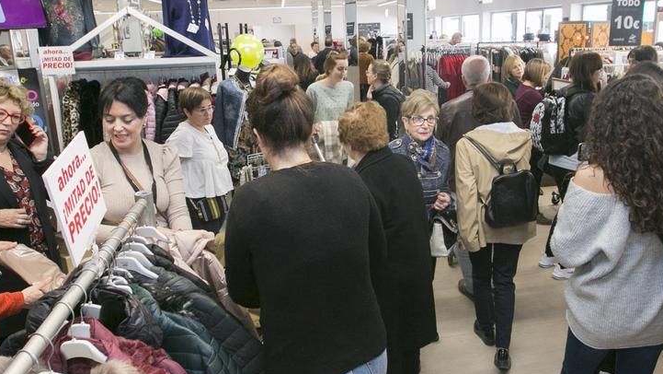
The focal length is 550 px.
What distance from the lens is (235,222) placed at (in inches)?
59.7

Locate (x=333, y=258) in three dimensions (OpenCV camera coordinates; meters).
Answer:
(0.01, 0.20, 1.51)

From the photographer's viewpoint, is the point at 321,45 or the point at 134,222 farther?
the point at 321,45

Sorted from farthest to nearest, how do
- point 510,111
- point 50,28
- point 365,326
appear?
point 50,28, point 510,111, point 365,326

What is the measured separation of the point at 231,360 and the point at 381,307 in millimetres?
961

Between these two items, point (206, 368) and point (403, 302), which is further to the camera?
point (403, 302)

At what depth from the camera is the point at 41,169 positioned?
274 cm

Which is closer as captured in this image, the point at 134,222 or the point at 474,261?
the point at 134,222

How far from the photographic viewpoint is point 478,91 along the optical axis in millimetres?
3258

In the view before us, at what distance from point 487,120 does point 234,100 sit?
6.19 ft

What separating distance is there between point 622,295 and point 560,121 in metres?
2.43

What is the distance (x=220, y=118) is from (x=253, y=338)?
278cm

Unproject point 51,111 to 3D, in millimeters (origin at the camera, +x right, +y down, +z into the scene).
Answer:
(-2090, -563, 4181)

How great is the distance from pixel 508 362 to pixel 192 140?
2265 millimetres

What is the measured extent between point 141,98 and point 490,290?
7.52 feet

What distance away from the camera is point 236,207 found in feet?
4.98

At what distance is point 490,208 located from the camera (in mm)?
2866

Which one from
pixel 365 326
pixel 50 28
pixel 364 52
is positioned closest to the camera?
pixel 365 326

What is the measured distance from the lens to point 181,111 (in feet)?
14.2

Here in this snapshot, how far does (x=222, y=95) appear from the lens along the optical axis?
4.12 meters

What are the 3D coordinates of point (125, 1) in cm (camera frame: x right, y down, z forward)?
(-547, -495, 1477)

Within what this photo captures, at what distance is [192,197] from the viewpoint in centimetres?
334

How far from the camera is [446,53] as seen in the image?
9.50m
